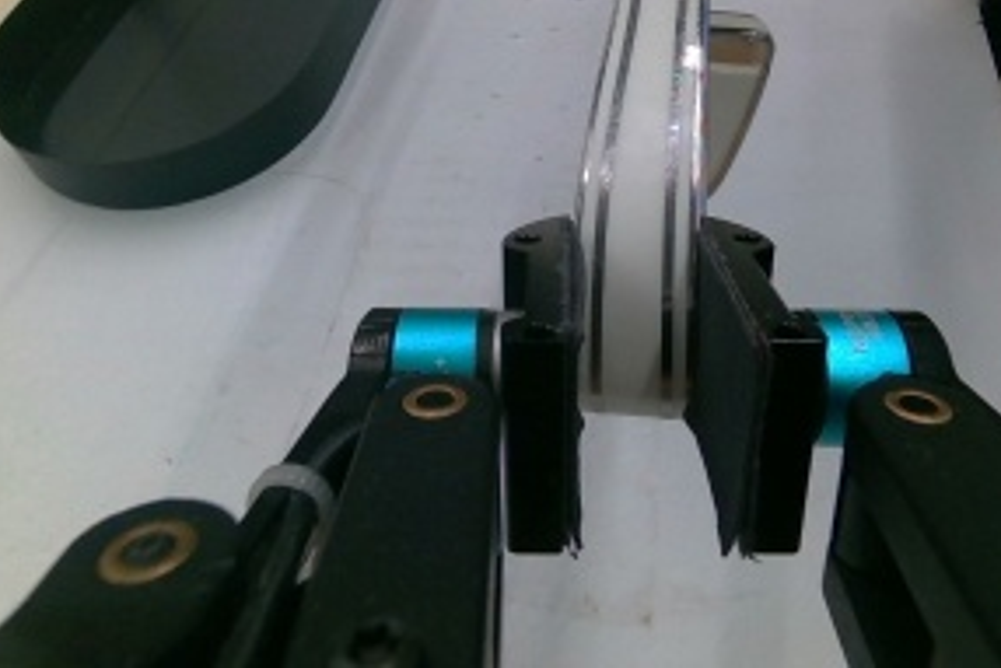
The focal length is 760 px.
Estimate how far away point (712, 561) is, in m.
0.228
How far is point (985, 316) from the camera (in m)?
0.271
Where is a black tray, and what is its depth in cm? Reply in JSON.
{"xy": [166, 57], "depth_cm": 37.3}
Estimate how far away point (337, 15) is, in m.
0.346
